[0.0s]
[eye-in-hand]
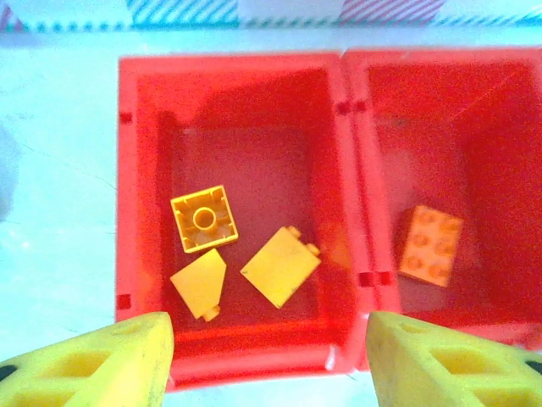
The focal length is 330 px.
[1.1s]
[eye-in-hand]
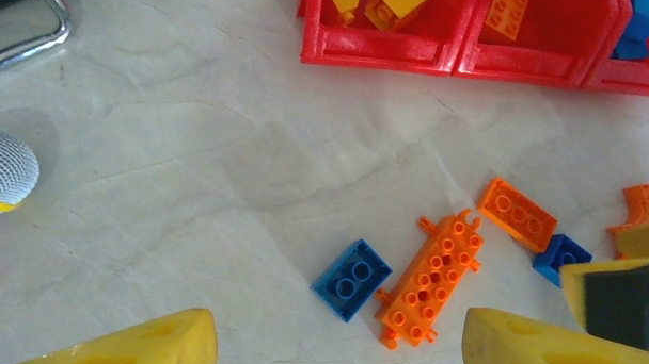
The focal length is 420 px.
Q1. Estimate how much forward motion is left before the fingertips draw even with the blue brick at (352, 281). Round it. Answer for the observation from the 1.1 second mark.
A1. 6 inches more.

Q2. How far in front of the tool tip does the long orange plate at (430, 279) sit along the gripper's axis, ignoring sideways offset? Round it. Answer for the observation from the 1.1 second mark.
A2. 7 inches.

